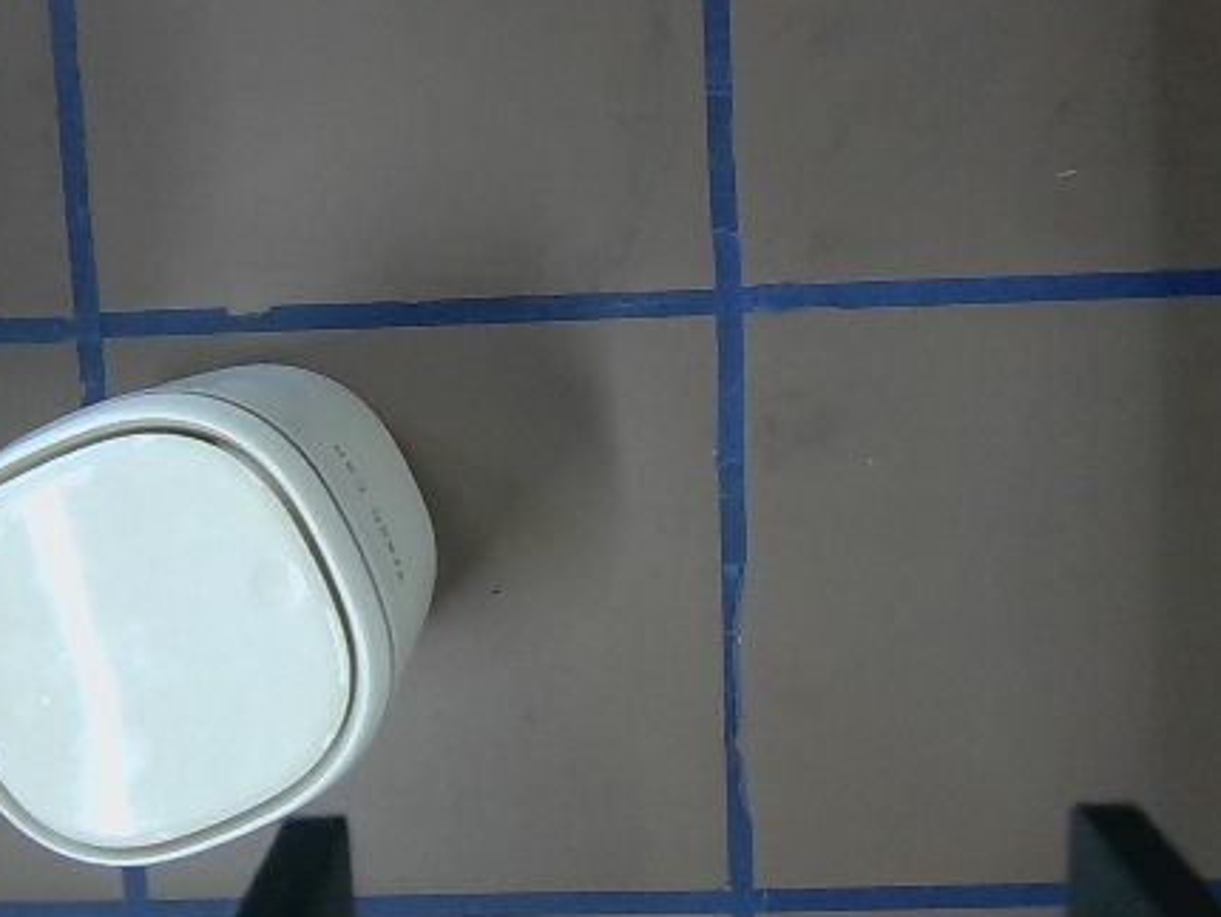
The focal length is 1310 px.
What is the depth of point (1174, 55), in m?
0.469
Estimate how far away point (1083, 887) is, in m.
0.143
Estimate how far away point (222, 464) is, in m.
0.364
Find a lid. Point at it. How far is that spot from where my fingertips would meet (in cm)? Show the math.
Where the fingertips would meet: at (704, 859), depth ≈ 16.0 cm
Lid: at (134, 651), depth ≈ 37.2 cm
Forward = object depth − fingertip depth = 37.2 − 16.0 = 21.2 cm
Right of the fingertips ≈ -14.7 cm
Down from the fingertips ≈ 2.1 cm
Total distance = √(forward² + right² + down²) = √(21.2² + (-14.7)² + 2.1²) = 25.9 cm
